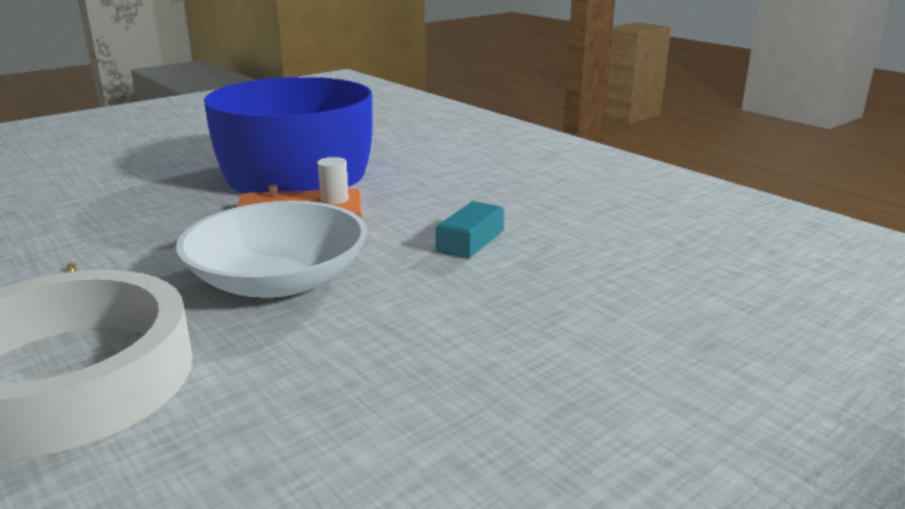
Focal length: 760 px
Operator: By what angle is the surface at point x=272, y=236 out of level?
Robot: 39°
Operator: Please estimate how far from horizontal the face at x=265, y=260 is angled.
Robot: 0°
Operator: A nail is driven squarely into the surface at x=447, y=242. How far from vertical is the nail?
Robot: 90°
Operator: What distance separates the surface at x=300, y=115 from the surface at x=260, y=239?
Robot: 89 mm
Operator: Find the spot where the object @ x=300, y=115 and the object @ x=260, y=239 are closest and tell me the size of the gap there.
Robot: 57 mm
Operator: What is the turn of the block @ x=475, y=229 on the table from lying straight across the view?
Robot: 61°
